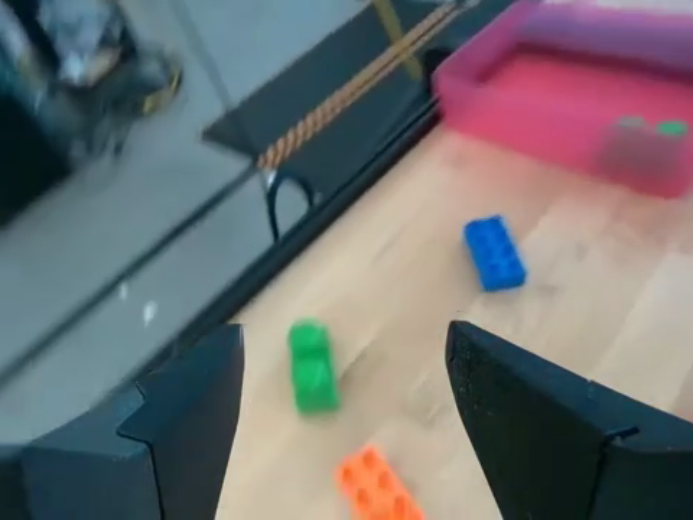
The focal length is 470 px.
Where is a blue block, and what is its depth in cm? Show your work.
Location: (494, 254)
Edge pixels: (474, 261), (515, 246)
Apparent size = √((515 − 474)² + (261 − 246)²) = 44 px
Real size ≈ 3.5 cm
Distance from the camera = focal length × real size / apparent size = 470 × 3.5 / 44 = 37.4 cm
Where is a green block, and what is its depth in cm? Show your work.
Location: (315, 383)
Edge pixels: (305, 320), (318, 410)
Apparent size = √((318 − 305)² + (410 − 320)²) = 91 px
Real size ≈ 6.6 cm
Distance from the camera = focal length × real size / apparent size = 470 × 6.6 / 91 = 34.1 cm
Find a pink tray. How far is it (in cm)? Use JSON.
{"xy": [546, 85], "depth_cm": 52.4}
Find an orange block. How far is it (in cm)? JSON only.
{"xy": [373, 488], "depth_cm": 28.5}
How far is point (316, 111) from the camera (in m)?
2.108
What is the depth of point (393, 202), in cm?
46.8
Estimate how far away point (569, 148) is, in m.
0.426
